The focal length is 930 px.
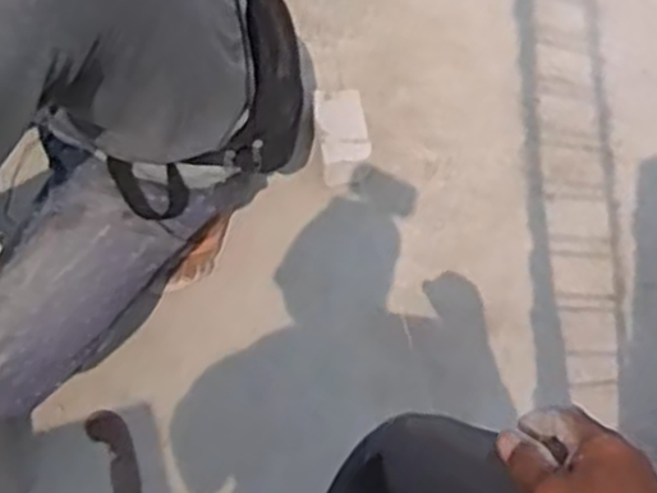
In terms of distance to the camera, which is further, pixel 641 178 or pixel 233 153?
pixel 641 178

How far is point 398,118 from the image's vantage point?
1533 millimetres

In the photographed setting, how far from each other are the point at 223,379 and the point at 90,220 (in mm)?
377

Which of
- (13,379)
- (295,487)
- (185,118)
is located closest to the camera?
(185,118)

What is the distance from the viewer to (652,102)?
1.552 metres

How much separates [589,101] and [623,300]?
1.119 ft

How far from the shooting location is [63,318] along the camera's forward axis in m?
1.127

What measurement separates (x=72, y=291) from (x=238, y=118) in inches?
11.62

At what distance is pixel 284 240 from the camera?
1470mm

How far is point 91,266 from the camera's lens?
112.8 centimetres

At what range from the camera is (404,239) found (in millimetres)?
1457

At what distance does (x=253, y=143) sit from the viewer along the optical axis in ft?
3.673

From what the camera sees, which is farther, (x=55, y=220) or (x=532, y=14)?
(x=532, y=14)

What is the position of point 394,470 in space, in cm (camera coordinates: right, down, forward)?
(5.3, 18.0, 75.0)

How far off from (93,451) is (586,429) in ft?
3.287

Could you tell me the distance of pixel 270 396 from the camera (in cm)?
139.0

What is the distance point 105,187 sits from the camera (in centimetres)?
114.4

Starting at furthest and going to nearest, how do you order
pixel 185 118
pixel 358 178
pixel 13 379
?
pixel 358 178, pixel 13 379, pixel 185 118

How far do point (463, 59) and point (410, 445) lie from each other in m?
0.955

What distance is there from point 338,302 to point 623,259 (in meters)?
0.460

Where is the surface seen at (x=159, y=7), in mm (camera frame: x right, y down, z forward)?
(-153, -217, 834)

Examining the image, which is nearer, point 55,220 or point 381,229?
point 55,220

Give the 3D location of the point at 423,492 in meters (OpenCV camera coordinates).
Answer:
(0.072, 0.186, 0.707)
